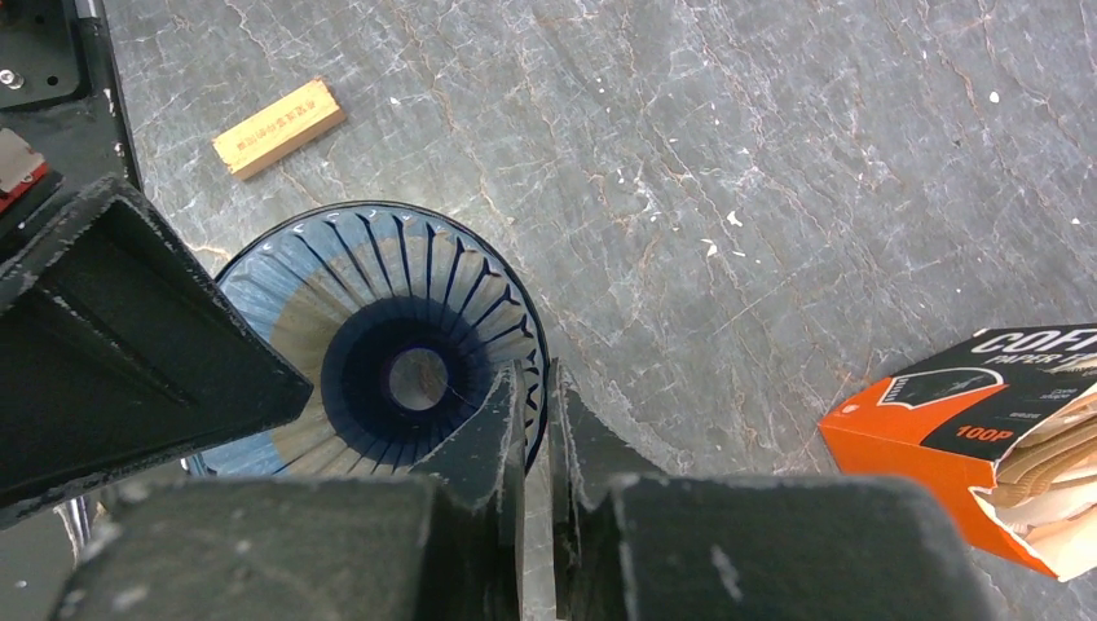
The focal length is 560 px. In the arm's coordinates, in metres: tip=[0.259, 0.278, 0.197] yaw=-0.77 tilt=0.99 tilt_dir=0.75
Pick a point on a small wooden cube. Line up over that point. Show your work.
Small wooden cube: at (303, 115)
Going straight down, the gripper lands at: (518, 372)
Gap right in the image ≈ -0.130 m
Gap up in the image ≈ 0.153 m
Image right, in the arm's axes = (cos(yaw), sin(yaw)) = (cos(-0.77), sin(-0.77)) = (0.718, -0.696)
Image up, in the arm's axes = (-sin(yaw), cos(yaw)) = (0.696, 0.718)
Move = gap right · image right + gap up · image up = -0.130 · (0.718, -0.696) + 0.153 · (0.696, 0.718) = (0.013, 0.200) m
Target = tip + move = (0.259, 0.278) + (0.013, 0.200) = (0.272, 0.478) m
Distance to move = √(0.013² + 0.200²) = 0.200 m
Lined up before the move (within 0.02 m)? 0.200 ≥ 0.02, so no
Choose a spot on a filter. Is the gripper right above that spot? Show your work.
Filter: at (371, 287)
Going straight down, the gripper lands at: (518, 372)
Gap right in the image ≈ -0.055 m
Gap up in the image ≈ 0.029 m
Image right, in the arm's axes = (cos(yaw), sin(yaw)) = (cos(-0.77), sin(-0.77)) = (0.718, -0.696)
Image up, in the arm's axes = (-sin(yaw), cos(yaw)) = (0.696, 0.718)
Move = gap right · image right + gap up · image up = -0.055 · (0.718, -0.696) + 0.029 · (0.696, 0.718) = (-0.019, 0.059) m
Target = tip + move = (0.259, 0.278) + (-0.019, 0.059) = (0.240, 0.337) m
Distance to move = √((-0.019)² + 0.059²) = 0.062 m
Lined up (within 0.02 m)? 0.062 ≥ 0.02, so no
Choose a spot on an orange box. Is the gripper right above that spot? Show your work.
Orange box: at (946, 423)
Going straight down, the gripper lands at: (518, 372)
Gap right in the image ≈ 0.195 m
Gap up in the image ≈ -0.024 m
Image right, in the arm's axes = (cos(yaw), sin(yaw)) = (cos(-0.77), sin(-0.77)) = (0.718, -0.696)
Image up, in the arm's axes = (-sin(yaw), cos(yaw)) = (0.696, 0.718)
Move = gap right · image right + gap up · image up = 0.195 · (0.718, -0.696) + (-0.024) · (0.696, 0.718) = (0.123, -0.153) m
Target = tip + move = (0.259, 0.278) + (0.123, -0.153) = (0.382, 0.125) m
Distance to move = √(0.123² + (-0.153)²) = 0.196 m
Lined up (within 0.02 m)? 0.196 ≥ 0.02, so no
